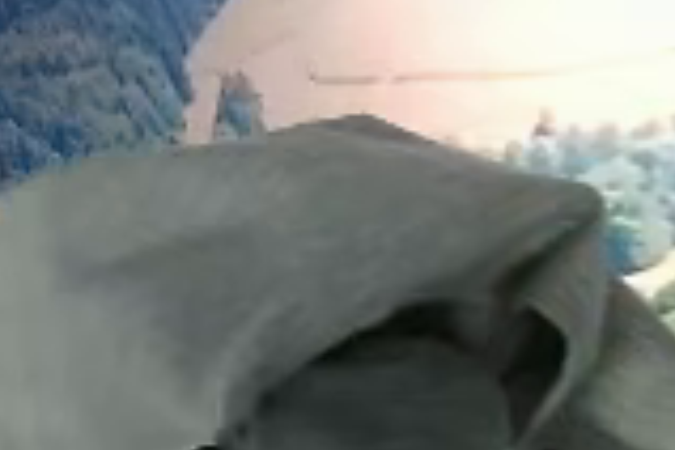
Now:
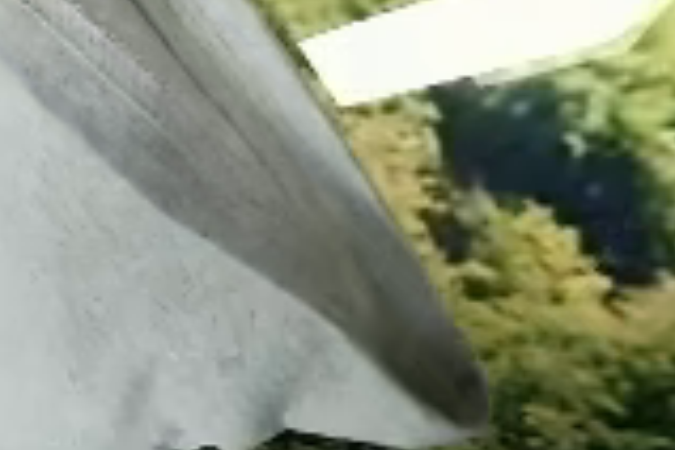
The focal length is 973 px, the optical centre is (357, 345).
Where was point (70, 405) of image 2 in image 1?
out of view
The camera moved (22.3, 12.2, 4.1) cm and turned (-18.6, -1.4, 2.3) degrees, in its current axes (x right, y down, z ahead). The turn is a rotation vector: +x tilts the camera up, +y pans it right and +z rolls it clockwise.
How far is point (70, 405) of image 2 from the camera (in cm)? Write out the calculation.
In image 1: out of view, so can't triangulate
Depth ≈ 30.5 cm
